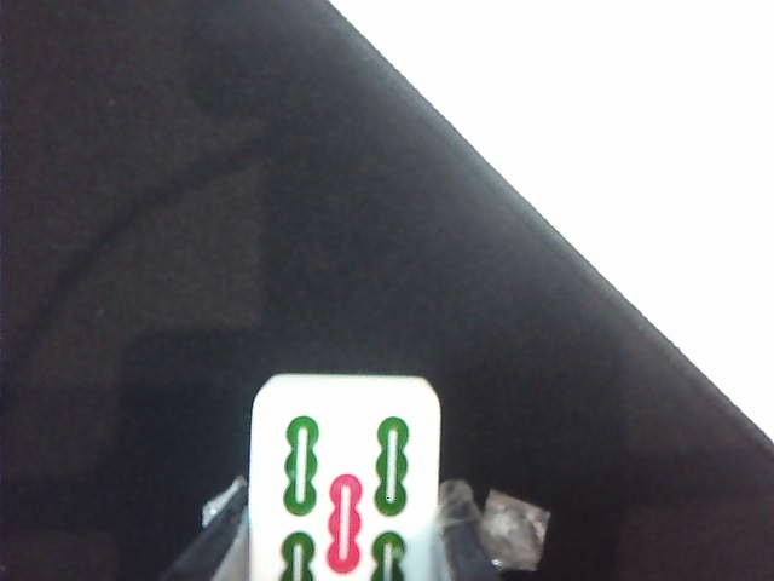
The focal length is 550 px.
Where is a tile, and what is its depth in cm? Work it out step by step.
Position in the image: (345, 454)
Endpoints: (249, 478), (438, 478)
Size in pixels = 438 - 249 = 189 px
Physical size ≈ 3.3 cm
Distance = focal length × physical size / size in pixels = 550 × 3.3 / 189 = 9.6 cm
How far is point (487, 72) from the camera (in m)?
0.119
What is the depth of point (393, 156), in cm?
11.6
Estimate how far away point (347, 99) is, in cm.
11.5
